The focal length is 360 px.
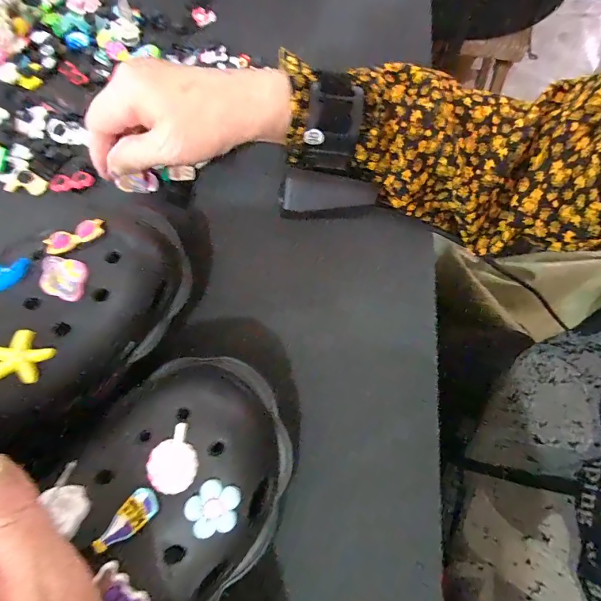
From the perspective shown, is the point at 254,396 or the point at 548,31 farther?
the point at 548,31

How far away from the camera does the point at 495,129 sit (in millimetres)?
247

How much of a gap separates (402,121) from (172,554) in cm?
27.0

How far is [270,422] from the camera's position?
195 mm

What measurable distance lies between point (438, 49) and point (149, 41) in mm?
736

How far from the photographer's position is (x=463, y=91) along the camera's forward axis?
252mm

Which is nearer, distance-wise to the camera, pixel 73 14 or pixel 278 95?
pixel 278 95

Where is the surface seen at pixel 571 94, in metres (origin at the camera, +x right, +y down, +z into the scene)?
(0.191, -0.145, 0.250)

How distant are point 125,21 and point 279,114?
0.830 feet

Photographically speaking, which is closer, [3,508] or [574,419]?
[3,508]

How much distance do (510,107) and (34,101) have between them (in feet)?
1.369

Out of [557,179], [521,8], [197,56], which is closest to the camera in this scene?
[557,179]

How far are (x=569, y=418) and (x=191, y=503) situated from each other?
20.8 centimetres

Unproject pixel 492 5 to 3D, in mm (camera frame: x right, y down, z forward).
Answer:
(380, -584, 703)

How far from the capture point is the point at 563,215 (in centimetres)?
23.5

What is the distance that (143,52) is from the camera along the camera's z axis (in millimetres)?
345

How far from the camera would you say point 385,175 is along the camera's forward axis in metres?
0.260

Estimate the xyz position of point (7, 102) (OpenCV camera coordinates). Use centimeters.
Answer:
(-27.9, -18.8, 33.7)

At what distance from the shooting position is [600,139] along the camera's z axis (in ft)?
0.669

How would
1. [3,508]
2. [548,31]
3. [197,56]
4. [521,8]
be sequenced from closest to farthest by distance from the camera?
1. [3,508]
2. [197,56]
3. [521,8]
4. [548,31]

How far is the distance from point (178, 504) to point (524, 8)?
0.996 meters

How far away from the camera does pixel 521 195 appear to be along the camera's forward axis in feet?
0.783

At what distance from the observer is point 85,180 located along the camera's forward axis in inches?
11.76
